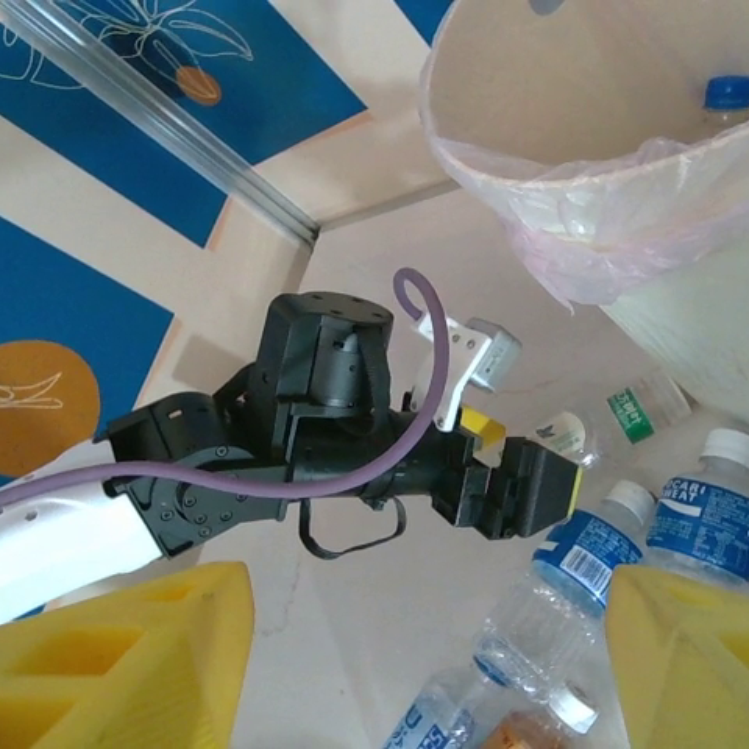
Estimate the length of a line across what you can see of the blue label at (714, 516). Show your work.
Real size ~ 4.5 cm
Opposite edges: (699, 559), (724, 488)
Apparent size = sqrt((724 - 699)**2 + (559 - 488)**2) = 75 px
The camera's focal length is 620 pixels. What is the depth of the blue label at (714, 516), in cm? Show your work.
Depth = focal length * real size / apparent size = 620 * 4.5 / 75 = 37.2 cm
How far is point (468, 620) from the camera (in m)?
0.500
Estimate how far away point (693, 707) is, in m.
0.067
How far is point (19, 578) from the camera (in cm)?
28.9
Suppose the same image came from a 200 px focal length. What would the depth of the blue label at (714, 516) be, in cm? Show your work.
Depth = focal length * real size / apparent size = 200 * 4.5 / 75 = 12.0 cm
